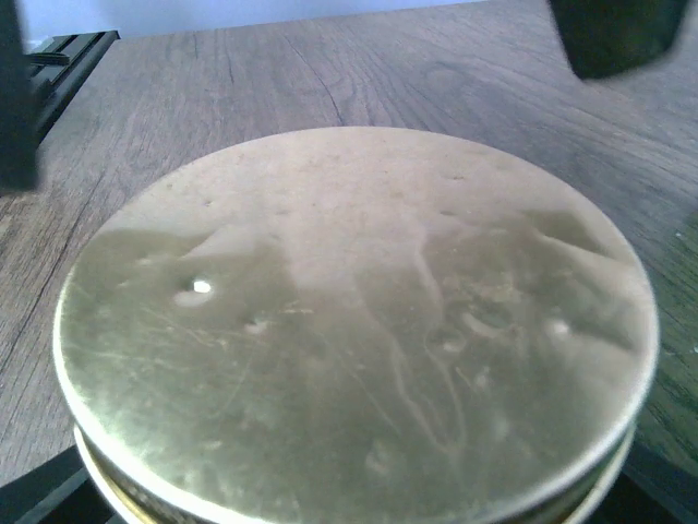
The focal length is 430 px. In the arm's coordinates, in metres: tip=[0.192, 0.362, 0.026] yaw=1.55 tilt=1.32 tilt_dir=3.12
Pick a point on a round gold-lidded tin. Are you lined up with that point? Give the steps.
Round gold-lidded tin: pixel (340, 324)
Where the gripper would land if lowered straight down: (353, 415)
Error right in the picture ≈ -0.001 m
Error up in the picture ≈ -0.015 m, after correcting for the viewing angle (in raw pixels, the point is above the landing spot)
Picture right, in the arm's axes = (cos(yaw), sin(yaw)) = (cos(1.55), sin(1.55)) = (0.021, 1.000)
Picture up, in the arm's axes = (-sin(yaw), cos(yaw)) = (-1.000, 0.021)
Move = error right · picture right + error up · picture up = -0.001 · (0.021, 1.000) + (-0.015) · (-1.000, 0.021) = (0.015, -0.001) m
Goal = tip + move = (0.192, 0.362) + (0.015, -0.001) = (0.207, 0.361) m
Length of the move = √(0.015² + (-0.001)²) = 0.015 m
Lined up (within 0.02 m)? 0.015 < 0.02, so yes
